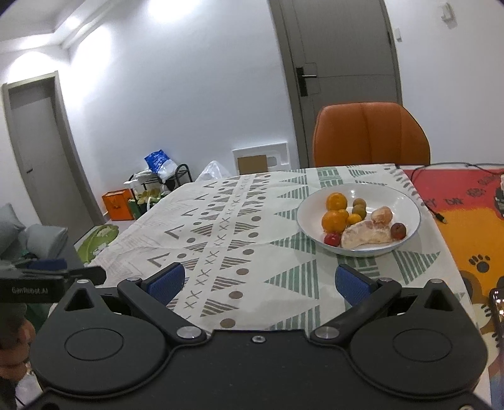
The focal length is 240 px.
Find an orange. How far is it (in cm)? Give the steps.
Location: (336, 201)
Endpoints: (326, 201), (347, 201)
Span in pixels = 347 - 326 = 21 px
Actual span ≈ 3.8 cm
Distance = focal length * actual span / span in pixels = 240 * 3.8 / 21 = 43.4 cm
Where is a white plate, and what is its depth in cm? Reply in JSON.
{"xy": [377, 197], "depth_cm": 39.9}
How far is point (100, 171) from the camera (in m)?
2.35
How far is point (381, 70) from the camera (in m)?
1.36
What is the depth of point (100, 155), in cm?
224.1
